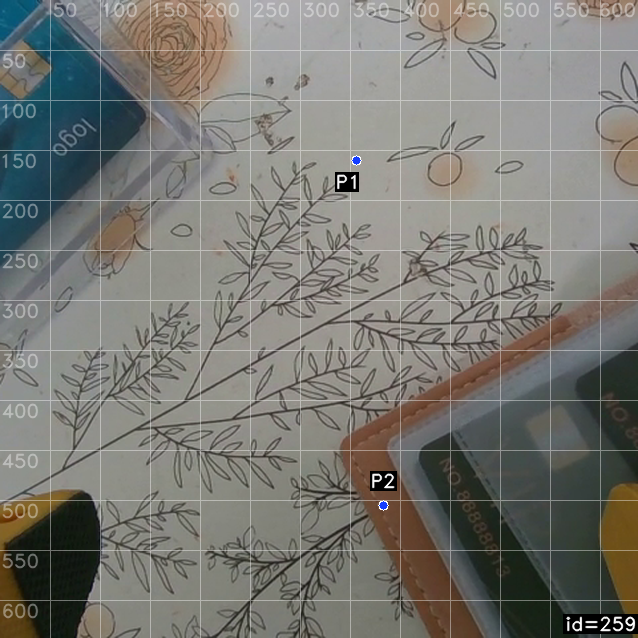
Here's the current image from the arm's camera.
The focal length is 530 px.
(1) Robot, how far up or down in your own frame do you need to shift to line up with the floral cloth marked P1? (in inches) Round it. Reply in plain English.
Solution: Moving 2 inches up aligns it.
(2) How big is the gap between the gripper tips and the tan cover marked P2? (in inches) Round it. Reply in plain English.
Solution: 1 inch from the fingertips.
